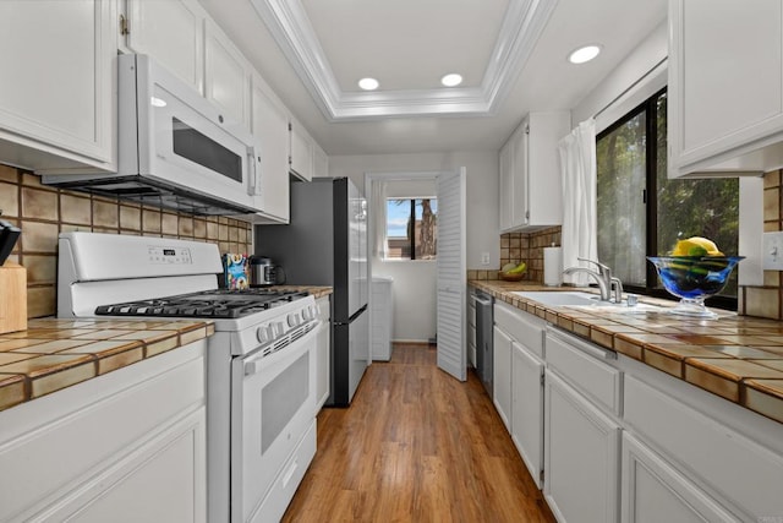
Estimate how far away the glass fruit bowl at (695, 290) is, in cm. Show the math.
Edge pixels: (646, 258), (744, 258)
Real size ≈ 32.6 cm
Size in pixels = 744 - 646 = 98 px
Focal length ≈ 350 px
Depth = focal length * real size / size in pixels = 350 * 32.6 / 98 = 116.4 cm
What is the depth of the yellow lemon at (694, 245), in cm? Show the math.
Edge pixels: (670, 253), (723, 253)
Real size ≈ 18.0 cm
Size in pixels = 723 - 670 = 53 px
Depth = focal length * real size / size in pixels = 350 * 18.0 / 53 = 118.9 cm
